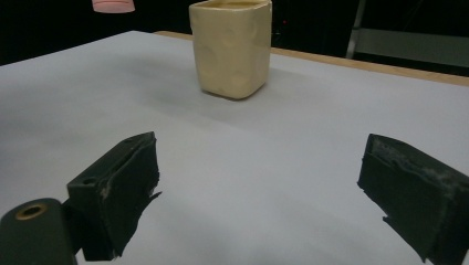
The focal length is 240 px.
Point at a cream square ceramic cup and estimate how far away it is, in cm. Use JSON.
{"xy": [230, 23], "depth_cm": 25.7}
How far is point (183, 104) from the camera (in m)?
0.32
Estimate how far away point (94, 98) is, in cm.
33.9
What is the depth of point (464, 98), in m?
0.30
